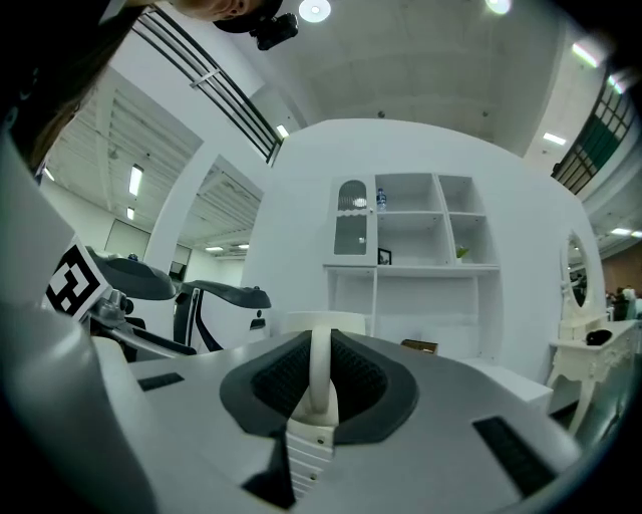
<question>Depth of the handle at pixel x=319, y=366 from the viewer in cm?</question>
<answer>10</answer>
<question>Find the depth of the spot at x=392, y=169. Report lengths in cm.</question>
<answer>120</answer>
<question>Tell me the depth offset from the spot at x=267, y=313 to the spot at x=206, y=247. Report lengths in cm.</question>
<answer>409</answer>
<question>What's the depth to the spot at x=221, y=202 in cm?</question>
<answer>247</answer>
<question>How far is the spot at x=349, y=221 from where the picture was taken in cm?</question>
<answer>88</answer>
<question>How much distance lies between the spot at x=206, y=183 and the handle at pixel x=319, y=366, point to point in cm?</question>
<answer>271</answer>
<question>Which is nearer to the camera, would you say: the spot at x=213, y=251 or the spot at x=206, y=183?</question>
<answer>spot at x=206, y=183</answer>
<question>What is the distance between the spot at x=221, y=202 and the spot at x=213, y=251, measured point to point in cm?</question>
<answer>383</answer>
